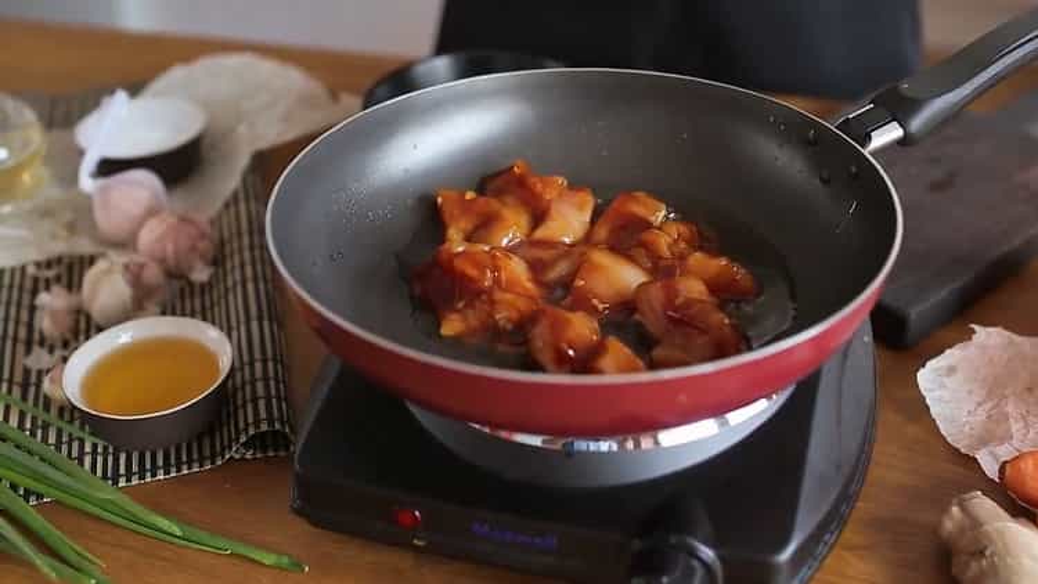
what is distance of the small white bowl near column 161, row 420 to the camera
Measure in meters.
The camera is 0.800 meters from the small white bowl near column 161, row 420.

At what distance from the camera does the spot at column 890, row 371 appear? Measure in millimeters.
I'd estimate 866 millimeters.

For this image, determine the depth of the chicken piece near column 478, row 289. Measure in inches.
Depth: 30.5 inches.

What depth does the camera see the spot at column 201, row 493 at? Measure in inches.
The depth is 31.7 inches.

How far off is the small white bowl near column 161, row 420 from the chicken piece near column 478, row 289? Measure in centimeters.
I'd say 15.6 centimeters.

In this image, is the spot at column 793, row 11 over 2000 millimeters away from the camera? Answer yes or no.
no

